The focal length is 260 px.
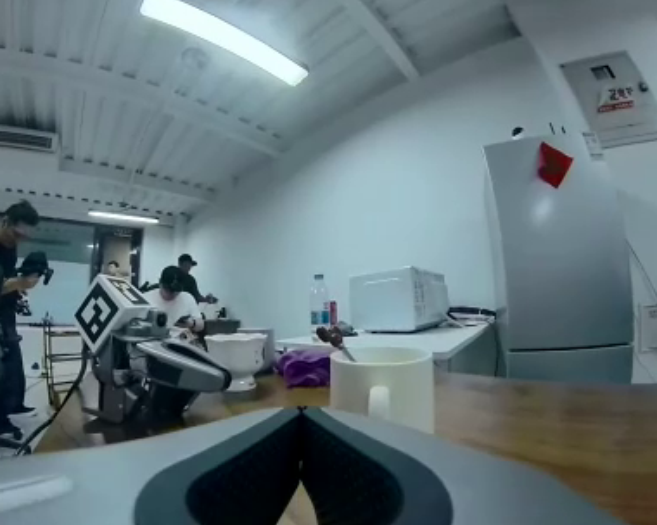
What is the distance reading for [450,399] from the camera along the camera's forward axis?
12.19 inches

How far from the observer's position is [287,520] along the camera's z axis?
0.113 metres

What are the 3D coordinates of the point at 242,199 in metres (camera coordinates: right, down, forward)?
(-1.122, -0.853, 3.325)

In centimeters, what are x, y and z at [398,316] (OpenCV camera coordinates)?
(26.7, 20.3, 96.1)

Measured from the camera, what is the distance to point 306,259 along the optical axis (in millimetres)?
2460

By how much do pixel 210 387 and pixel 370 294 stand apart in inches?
33.93

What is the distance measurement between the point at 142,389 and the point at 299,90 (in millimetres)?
2602

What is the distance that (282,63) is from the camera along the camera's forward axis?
155.4 cm

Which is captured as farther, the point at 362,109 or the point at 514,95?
the point at 362,109

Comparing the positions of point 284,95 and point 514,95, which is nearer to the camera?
point 514,95

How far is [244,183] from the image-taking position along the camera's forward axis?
10.938 feet

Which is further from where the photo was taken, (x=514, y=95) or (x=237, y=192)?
(x=237, y=192)

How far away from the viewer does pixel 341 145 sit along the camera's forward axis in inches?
92.70

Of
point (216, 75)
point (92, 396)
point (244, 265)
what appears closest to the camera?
point (92, 396)

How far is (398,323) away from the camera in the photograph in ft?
3.142

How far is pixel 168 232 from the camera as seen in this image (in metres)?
4.336

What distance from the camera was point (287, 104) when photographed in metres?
2.332

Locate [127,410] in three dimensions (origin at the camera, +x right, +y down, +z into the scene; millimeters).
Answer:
(-219, 158, 209)

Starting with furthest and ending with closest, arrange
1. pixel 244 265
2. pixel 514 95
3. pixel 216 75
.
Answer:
pixel 244 265
pixel 216 75
pixel 514 95

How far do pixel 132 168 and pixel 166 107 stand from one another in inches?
64.00

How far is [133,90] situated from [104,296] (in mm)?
2509

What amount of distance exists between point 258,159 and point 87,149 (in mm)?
2227

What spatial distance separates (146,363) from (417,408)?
0.252 m
